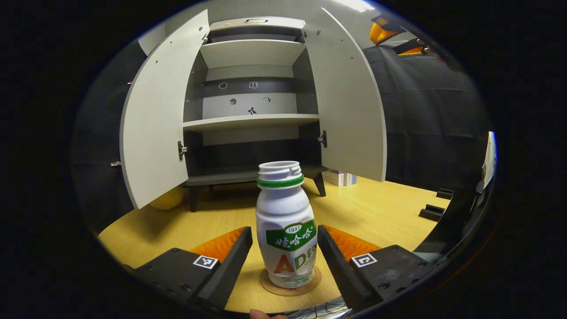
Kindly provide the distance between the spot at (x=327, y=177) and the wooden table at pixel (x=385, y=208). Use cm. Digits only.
33.8

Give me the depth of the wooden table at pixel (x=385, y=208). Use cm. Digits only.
34.0

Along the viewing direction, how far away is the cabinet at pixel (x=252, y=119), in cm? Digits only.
40.6

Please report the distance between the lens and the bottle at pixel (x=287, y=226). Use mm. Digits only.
103

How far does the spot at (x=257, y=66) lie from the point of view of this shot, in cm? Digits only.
63.1

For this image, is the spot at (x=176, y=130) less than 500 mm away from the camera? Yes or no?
yes

